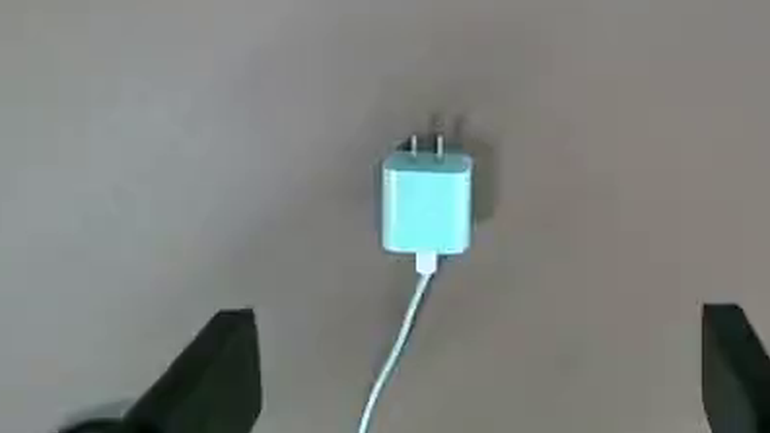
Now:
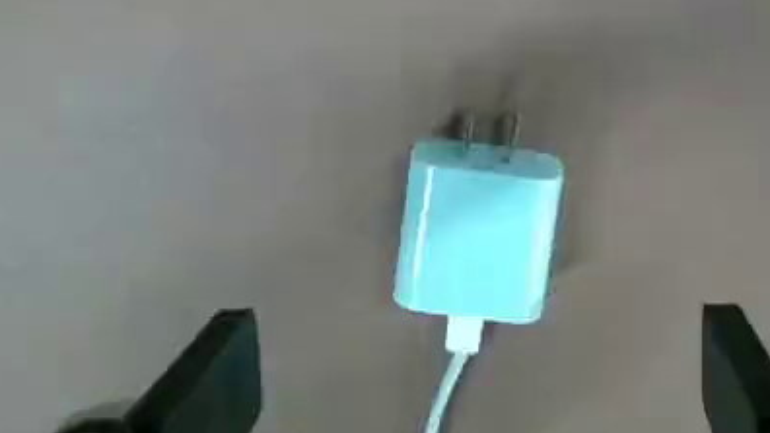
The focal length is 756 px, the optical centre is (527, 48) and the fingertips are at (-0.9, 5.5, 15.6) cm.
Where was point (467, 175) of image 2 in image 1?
[416, 174]
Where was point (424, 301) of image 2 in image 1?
[399, 244]
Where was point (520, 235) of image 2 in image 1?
[450, 207]
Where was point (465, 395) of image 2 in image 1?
[432, 299]
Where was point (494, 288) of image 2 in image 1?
[439, 236]
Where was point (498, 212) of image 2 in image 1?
[436, 195]
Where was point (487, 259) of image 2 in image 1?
[432, 221]
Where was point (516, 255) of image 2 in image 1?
[449, 218]
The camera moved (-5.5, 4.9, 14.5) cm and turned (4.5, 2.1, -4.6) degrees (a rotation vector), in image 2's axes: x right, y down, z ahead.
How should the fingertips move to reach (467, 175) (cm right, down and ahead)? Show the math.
Same point in image 1: (416, 174)
Lens distortion: small
Corrected for the turn = (416, 174) rotated by (-4.5, -2.1, 4.6) degrees = (373, 226)
Parallax in x = 373 - 467 = -94 px
Pixels from centre = 373 - 527 = -154 px
Depth = (focal length * move right - pixels from centre * move ahead) / parallax = (756 * (-5.5) - (-154) * 14.5) / (-94) = (-4158 - (-2233)) / (-94) = -1925 / (-94) = 20.5 cm
Right of the camera = (x - centre x) * depth / focal length = (467 - 527) * 20.5 / 756 = -1.6 cm
Down from the camera = (y - centre y) * depth / focal length = (175 - 48) * 20.5 / 756 = 3.4 cm
From the fingertips = (right, down, depth) - fingertips = (-1.6, 3.4, 20.5) - (-0.9, 5.5, 15.6) = (-0.7, -2.1, 4.9) cm
Between the fingers? no
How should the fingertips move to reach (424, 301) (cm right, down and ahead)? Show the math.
Same point in image 1: (399, 244)
Lens distortion: small
Corrected for the turn = (399, 244) rotated by (-4.5, -2.1, 4.6) degrees = (349, 298)
Parallax in x = 349 - 424 = -75 px
Pixels from centre = 349 - 527 = -178 px
Depth = (focal length * move right - pixels from centre * move ahead) / parallax = (756 * (-5.5) - (-178) * 14.5) / (-75) = (-4158 - (-2581)) / (-75) = -1577 / (-75) = 21.0 cm
Right of the camera = (x - centre x) * depth / focal length = (424 - 527) * 21.0 / 756 = -2.9 cm
Down from the camera = (y - centre y) * depth / focal length = (301 - 48) * 21.0 / 756 = 7.0 cm
From the fingertips = (right, down, depth) - fingertips = (-2.9, 7.0, 21.0) - (-0.9, 5.5, 15.6) = (-2.0, 1.5, 5.4) cm
Between the fingers? no
